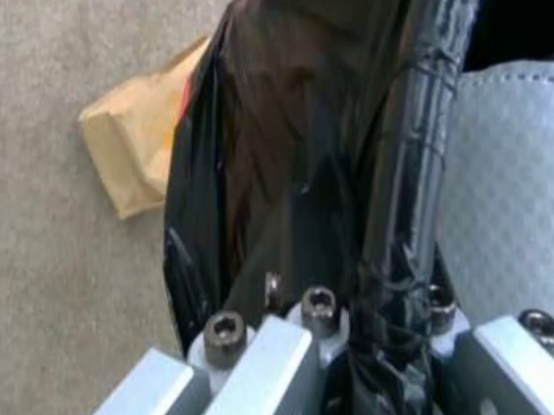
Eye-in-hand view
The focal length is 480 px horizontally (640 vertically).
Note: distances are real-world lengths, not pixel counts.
[request] If I drew a straight line from the spot at pixel (175, 78) to the spot at pixel (144, 24), how long would it be?
[reply] 5.1 inches.
[request] Looking at this photo, what's the depth of the spot at pixel (128, 213)?
[reply] 18.2 inches.
[request] Out of the spot at pixel (143, 226) and the spot at pixel (135, 1), which one is the farther away?
[reply] The spot at pixel (135, 1).
[request] What's the z-distance of the spot at pixel (144, 24) from the camera?
[reply] 22.2 inches.
[request] Please give distance of the spot at pixel (34, 234) from the spot at pixel (128, 213).
[reply] 3.1 inches.
